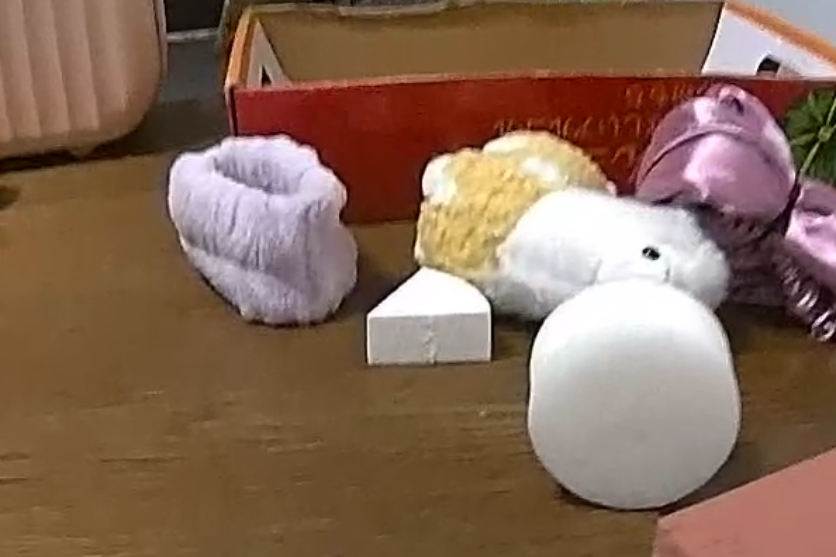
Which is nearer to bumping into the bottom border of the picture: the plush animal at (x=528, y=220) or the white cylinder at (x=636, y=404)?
The white cylinder

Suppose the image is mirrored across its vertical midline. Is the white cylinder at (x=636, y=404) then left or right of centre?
Left

